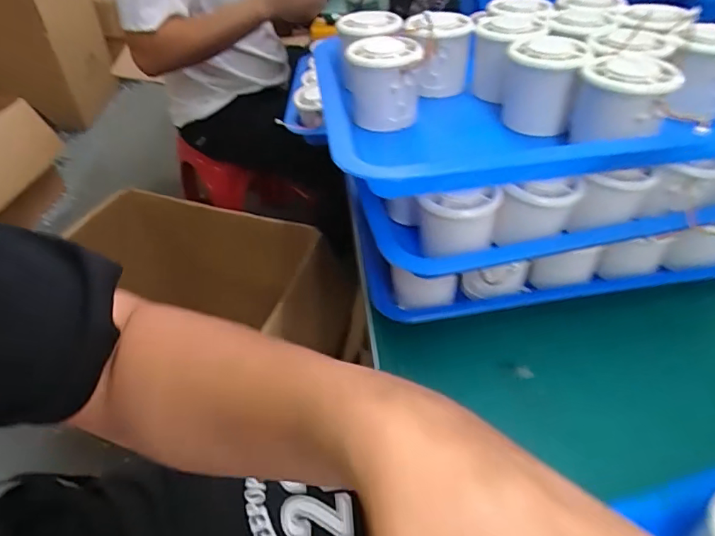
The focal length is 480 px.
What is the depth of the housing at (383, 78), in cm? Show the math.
Opposite edges: (383, 35), (383, 133)
True size: about 7.8 cm
Size in pixels = 133 - 35 = 98 px
Depth = focal length * true size / size in pixels = 480 * 7.8 / 98 = 38.2 cm
